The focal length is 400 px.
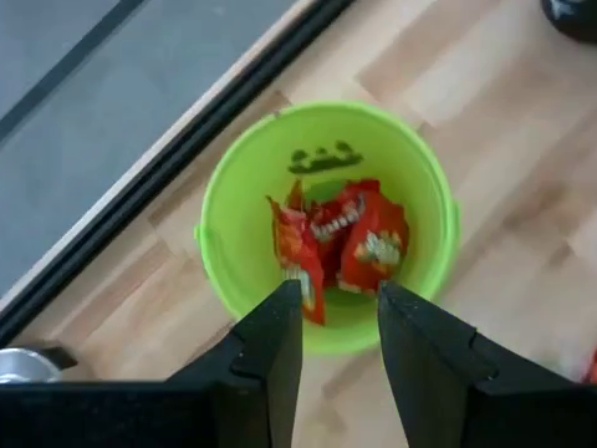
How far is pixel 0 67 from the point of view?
5.066 ft

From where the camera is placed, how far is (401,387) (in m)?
0.086

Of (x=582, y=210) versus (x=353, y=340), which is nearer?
(x=353, y=340)

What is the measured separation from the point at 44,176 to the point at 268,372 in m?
1.644

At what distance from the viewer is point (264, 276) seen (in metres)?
0.291

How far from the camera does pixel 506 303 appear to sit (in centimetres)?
30.7

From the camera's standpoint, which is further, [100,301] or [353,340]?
[100,301]

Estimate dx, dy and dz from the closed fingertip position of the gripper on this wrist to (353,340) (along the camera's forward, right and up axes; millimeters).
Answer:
(114, 19, -45)

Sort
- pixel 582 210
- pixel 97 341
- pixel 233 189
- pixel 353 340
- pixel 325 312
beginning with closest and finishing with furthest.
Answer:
pixel 353 340 → pixel 233 189 → pixel 325 312 → pixel 582 210 → pixel 97 341

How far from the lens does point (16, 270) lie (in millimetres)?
1395

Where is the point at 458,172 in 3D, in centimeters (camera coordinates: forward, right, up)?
(32.8, 13.1, 4.2)

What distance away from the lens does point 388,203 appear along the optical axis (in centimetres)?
28.4

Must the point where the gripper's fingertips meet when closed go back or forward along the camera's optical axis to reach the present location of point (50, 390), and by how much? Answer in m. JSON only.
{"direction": "back", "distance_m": 0.074}

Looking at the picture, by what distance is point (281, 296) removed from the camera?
3.68 inches

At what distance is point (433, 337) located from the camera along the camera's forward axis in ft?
0.237

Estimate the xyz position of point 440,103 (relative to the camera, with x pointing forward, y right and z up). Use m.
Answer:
(0.339, 0.121, 0.102)

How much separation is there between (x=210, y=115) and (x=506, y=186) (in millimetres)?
259

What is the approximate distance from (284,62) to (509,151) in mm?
207

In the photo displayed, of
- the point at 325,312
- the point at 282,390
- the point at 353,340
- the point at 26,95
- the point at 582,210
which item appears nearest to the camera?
the point at 282,390

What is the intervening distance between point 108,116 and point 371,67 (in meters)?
1.295

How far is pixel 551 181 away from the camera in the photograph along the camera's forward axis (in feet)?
1.025

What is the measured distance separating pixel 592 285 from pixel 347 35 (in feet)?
0.946

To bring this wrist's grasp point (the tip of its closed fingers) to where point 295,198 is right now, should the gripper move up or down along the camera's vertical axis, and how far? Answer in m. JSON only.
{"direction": "up", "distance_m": 0.040}

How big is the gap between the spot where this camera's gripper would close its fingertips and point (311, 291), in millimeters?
157

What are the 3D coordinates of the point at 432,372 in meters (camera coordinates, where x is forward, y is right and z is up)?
(0.071, 0.024, -0.026)

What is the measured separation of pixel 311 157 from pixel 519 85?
186mm
